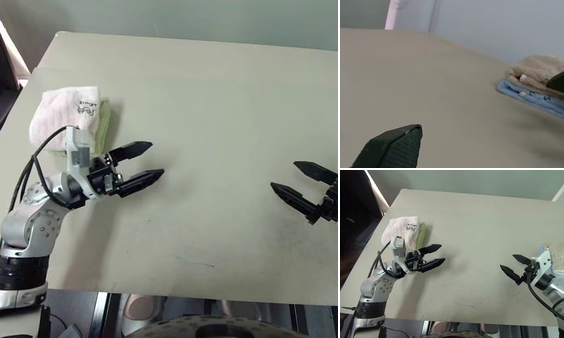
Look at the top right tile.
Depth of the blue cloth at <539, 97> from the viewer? 502 mm
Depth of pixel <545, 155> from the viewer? 319 mm
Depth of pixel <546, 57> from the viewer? 561 mm
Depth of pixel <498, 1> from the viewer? 866 mm
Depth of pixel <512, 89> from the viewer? 533 mm
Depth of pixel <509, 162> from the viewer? 289 mm
